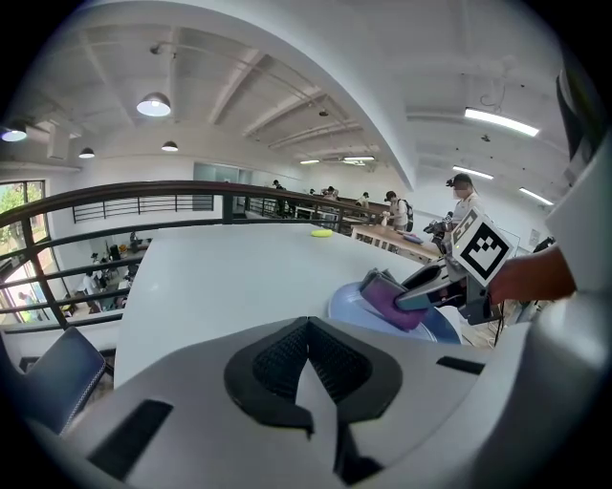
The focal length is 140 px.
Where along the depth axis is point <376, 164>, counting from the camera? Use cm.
530.1

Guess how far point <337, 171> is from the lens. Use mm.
6283

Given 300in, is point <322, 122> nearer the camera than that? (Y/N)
Y

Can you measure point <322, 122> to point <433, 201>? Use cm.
471.7

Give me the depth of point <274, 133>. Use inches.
191.3

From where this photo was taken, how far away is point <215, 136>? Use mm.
4461

